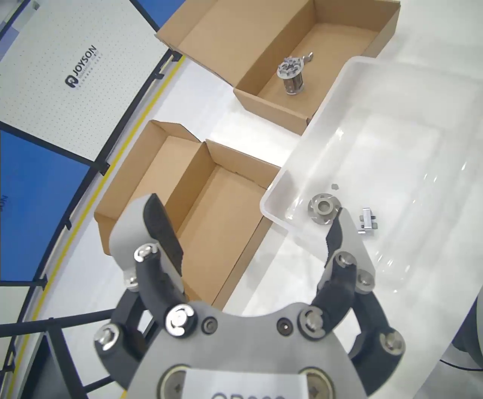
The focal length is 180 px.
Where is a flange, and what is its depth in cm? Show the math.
Position in the image: (322, 203)
Opposite edges: (315, 222), (330, 194)
Size in pixels = √((330 - 315)² + (222 - 194)²) = 32 px
Actual size ≈ 5.3 cm
Depth = focal length × actual size / size in pixels = 180 × 5.3 / 32 = 29.8 cm
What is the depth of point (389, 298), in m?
0.244
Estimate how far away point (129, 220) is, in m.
0.090
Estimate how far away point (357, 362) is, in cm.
6.1
